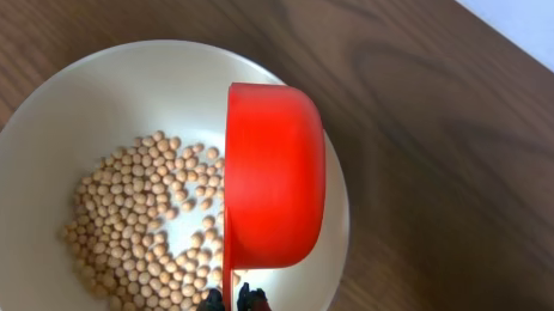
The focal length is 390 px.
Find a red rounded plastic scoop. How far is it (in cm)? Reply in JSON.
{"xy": [274, 135], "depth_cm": 9.8}
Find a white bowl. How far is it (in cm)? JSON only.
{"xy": [146, 87], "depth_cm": 21.3}
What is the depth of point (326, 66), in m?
0.315
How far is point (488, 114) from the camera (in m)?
0.323
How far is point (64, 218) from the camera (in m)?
0.224
